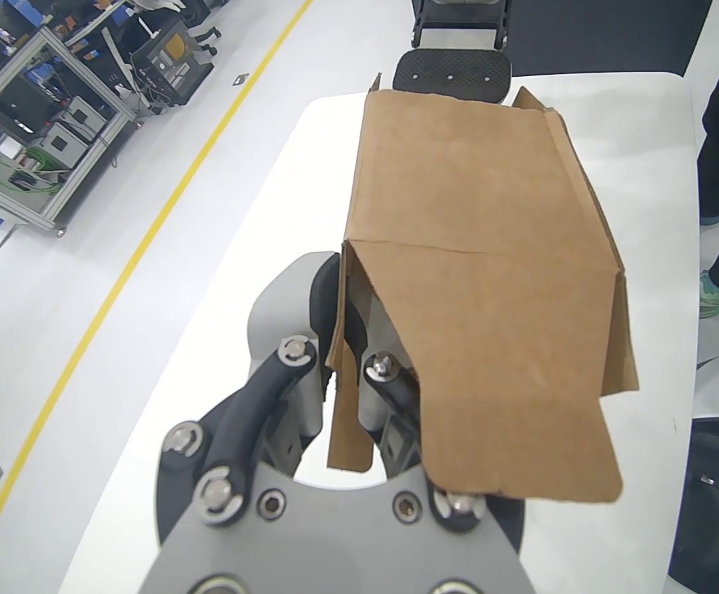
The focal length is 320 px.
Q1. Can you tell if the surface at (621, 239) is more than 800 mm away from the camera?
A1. no

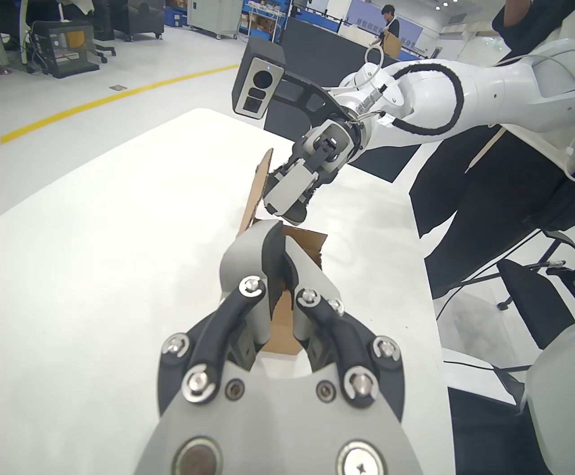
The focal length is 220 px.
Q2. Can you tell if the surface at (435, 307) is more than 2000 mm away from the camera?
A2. no

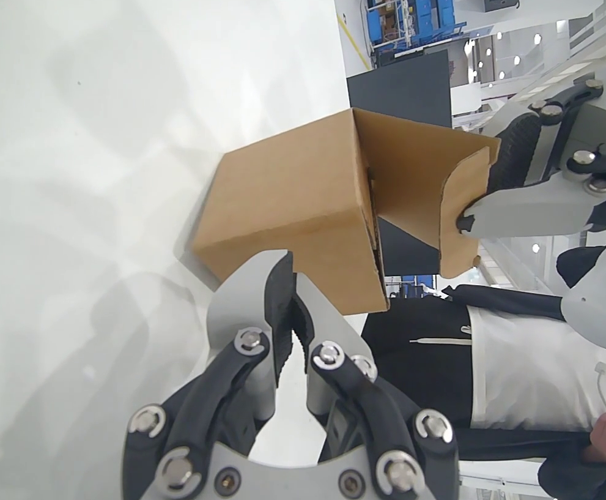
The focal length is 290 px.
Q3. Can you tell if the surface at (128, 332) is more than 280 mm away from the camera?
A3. no

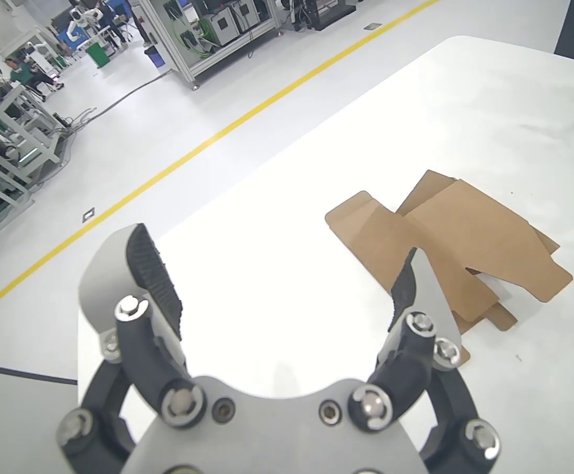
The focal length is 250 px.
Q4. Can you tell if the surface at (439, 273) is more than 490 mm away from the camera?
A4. no

